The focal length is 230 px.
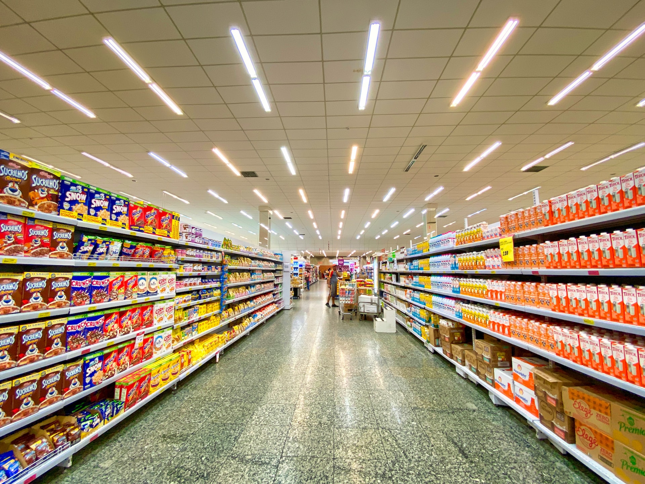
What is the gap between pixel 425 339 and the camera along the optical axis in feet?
14.2

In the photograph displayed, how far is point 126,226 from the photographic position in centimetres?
232

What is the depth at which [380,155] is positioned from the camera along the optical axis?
5867 millimetres

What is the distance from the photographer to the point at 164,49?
310 centimetres

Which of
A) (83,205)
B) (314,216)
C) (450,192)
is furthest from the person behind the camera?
(314,216)

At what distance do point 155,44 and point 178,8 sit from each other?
2.29 feet

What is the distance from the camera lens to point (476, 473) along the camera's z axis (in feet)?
5.29

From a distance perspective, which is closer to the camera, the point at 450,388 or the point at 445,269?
the point at 450,388

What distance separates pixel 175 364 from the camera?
2.73m

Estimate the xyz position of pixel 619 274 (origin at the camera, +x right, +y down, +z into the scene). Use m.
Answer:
(1.90, 0.21, 1.47)

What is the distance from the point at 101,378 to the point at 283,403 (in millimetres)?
1660

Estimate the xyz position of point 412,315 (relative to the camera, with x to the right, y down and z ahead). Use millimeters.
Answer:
(2035, 1661, 5223)

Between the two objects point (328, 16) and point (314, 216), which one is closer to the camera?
point (328, 16)

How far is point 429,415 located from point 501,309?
4.92ft

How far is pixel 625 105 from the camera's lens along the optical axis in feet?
13.5

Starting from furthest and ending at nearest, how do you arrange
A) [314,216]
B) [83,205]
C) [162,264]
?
[314,216]
[162,264]
[83,205]

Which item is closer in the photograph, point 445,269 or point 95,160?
point 445,269

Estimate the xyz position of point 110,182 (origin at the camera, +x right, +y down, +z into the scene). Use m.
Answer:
(-7.34, -2.08, 7.96)

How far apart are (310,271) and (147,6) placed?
2014 cm

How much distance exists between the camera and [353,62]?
3262mm

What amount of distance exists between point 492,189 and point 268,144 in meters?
8.25

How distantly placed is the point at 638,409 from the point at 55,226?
4.10 meters

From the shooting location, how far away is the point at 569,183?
7941mm
